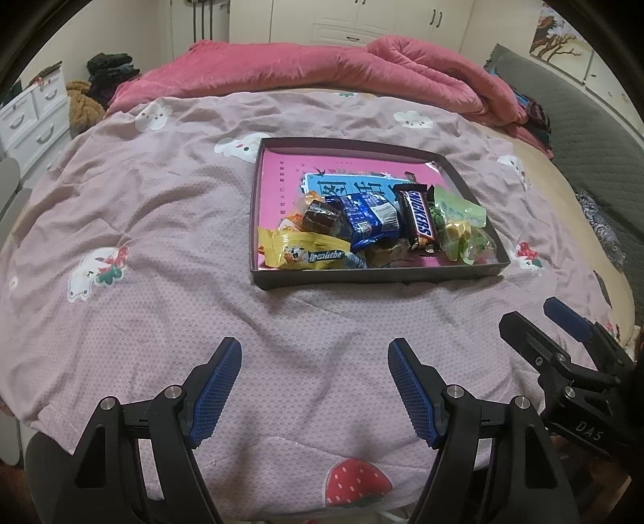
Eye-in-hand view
Question: Is the blue packet at <366, 220> more in the foreground than the spot at <245, 173>? Return JSON.
Answer: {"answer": true}

Question: Is the spot at <412, 125> more in the foreground than the pink-grey cover at <161, 242>? Return JSON.
Answer: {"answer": false}

Question: Is the spot at <319, 444> more in the foreground than the brown sweet at <320, 218>? Return JSON.
Answer: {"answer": true}

Question: Find the depth of the yellow packet at <306, 252>. Report lengths in inches. Return JSON.
Answer: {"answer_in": 7.7}

Question: Need the farther of the spot at <478, 387> and the spot at <128, 373> from the camera. Return JSON.
Answer: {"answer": "spot at <478, 387>"}

Question: Give me the depth of the spot at <160, 348>. Report lengths in inches. Return JSON.
Answer: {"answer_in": 6.7}

Question: What's the depth to the shallow dark box at <374, 276> (inches)? Return JSON.
Answer: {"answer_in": 8.6}

Question: Depth to the spot at <180, 94>, please. Report lengths in inches. Return JSON.
Answer: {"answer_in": 16.6}

